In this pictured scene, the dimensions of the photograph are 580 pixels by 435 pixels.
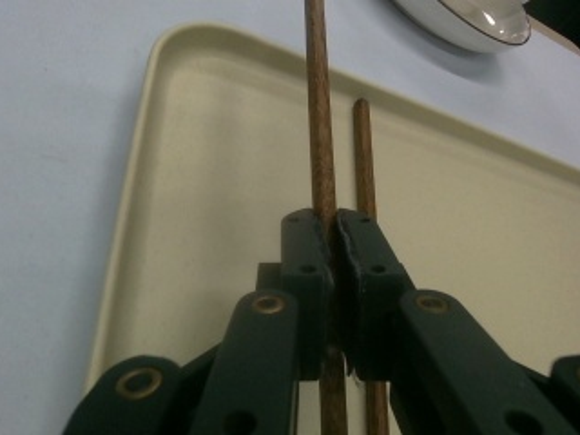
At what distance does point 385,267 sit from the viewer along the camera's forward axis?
0.251 ft

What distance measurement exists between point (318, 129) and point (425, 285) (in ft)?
0.313

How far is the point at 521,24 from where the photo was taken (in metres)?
0.327

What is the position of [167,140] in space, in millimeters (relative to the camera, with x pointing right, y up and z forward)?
(-45, 28, 144)

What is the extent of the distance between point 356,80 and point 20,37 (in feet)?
0.474

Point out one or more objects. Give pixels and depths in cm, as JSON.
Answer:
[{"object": "beige tray", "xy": [220, 164], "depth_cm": 15.0}, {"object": "brown chopstick", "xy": [319, 109], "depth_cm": 12.0}]

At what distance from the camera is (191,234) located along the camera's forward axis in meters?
0.132

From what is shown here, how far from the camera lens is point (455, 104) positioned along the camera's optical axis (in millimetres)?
275

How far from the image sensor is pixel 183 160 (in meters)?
0.143

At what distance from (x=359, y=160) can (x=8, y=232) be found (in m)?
0.140

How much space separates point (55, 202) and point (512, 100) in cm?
34.0

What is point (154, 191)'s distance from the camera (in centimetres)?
13.2

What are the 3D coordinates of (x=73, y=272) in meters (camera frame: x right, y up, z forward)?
(-0.062, -0.016, 0.112)

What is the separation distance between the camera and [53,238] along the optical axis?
11.3 cm

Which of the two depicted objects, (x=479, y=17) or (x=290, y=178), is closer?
(x=290, y=178)

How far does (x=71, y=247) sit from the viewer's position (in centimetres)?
11.4

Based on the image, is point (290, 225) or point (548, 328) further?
point (548, 328)

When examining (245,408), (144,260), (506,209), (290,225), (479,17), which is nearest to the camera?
(245,408)
